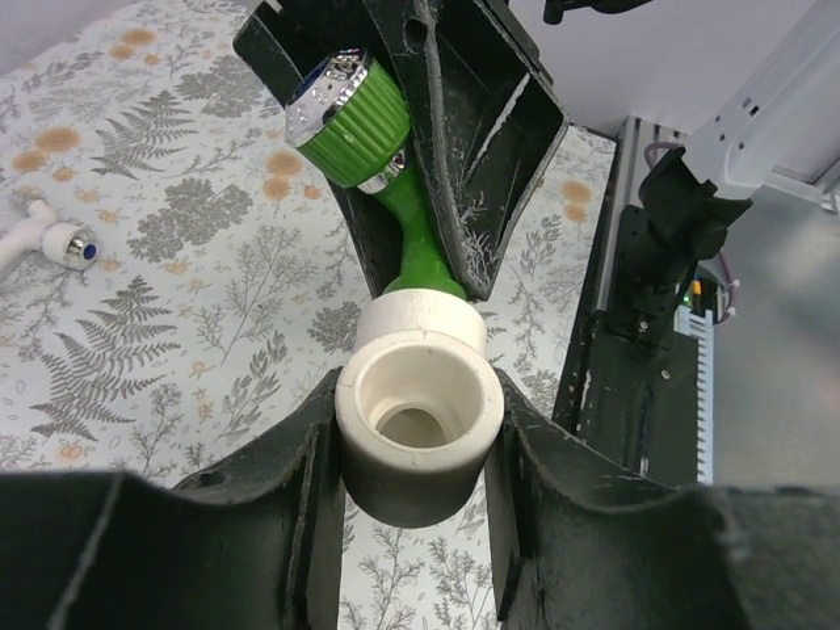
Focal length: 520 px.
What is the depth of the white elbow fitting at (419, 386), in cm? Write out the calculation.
True span ~ 5.8 cm
Edge pixels: (419, 289), (419, 526)
Span in pixels = 526 - 289 = 237 px
Distance = focal length * true span / span in pixels = 520 * 5.8 / 237 = 12.7 cm
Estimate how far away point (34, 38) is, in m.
0.62
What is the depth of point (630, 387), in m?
0.49
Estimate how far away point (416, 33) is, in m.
0.15
